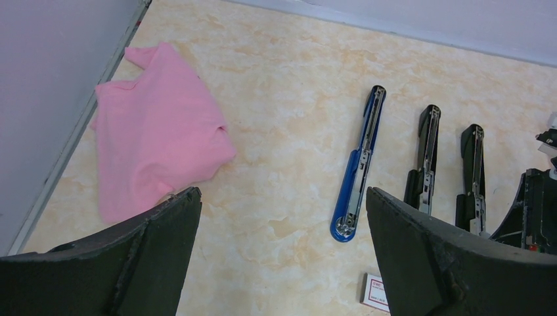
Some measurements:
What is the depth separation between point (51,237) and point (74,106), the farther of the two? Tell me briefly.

3.5 in more distance.

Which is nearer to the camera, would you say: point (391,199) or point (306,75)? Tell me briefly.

The nearer one is point (391,199).

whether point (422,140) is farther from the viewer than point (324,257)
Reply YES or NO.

YES

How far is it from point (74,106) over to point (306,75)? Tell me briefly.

My estimate is 15.7 in.

